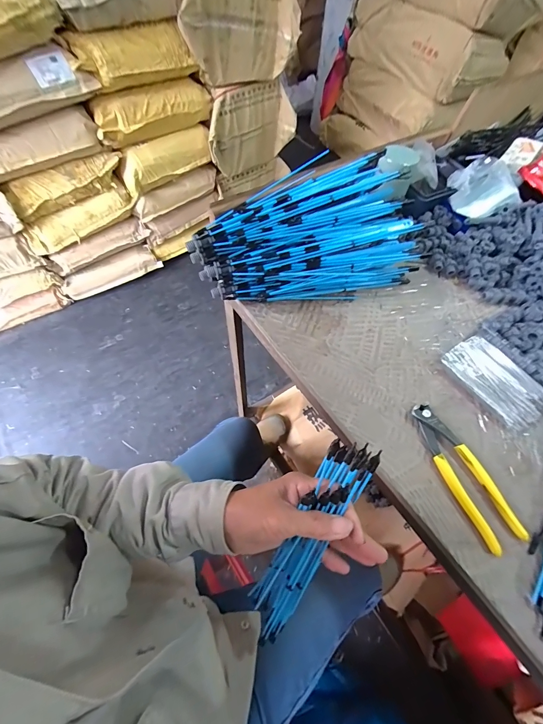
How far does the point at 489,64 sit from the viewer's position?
145.5cm

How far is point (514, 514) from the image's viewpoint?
1.094 feet

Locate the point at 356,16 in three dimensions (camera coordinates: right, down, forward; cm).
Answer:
(42.7, -174.4, 157.3)

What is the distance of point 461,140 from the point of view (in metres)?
0.610

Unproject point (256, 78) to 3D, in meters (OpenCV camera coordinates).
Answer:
(-0.061, -1.111, 1.223)

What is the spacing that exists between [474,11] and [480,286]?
156.8 centimetres

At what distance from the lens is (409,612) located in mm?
857

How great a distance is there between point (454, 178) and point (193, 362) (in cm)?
102.3

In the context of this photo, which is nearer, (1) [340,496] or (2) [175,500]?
(1) [340,496]

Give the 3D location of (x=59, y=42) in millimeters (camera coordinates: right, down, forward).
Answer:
(-613, -923, 901)

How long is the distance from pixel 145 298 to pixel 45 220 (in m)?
0.466

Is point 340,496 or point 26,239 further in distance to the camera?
point 26,239

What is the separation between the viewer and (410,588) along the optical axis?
0.788 metres

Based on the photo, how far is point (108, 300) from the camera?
1403mm

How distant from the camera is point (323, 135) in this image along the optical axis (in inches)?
77.45

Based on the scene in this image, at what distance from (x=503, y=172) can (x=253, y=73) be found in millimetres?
1120

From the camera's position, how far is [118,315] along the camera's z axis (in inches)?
54.08

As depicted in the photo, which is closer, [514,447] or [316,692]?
[514,447]

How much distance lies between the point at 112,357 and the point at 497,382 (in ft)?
4.189

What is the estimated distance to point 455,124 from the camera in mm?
594

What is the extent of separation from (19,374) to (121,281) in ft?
1.774

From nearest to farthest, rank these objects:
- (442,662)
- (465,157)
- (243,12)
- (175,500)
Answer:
(175,500)
(465,157)
(442,662)
(243,12)

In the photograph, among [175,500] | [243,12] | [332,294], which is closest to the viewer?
[175,500]
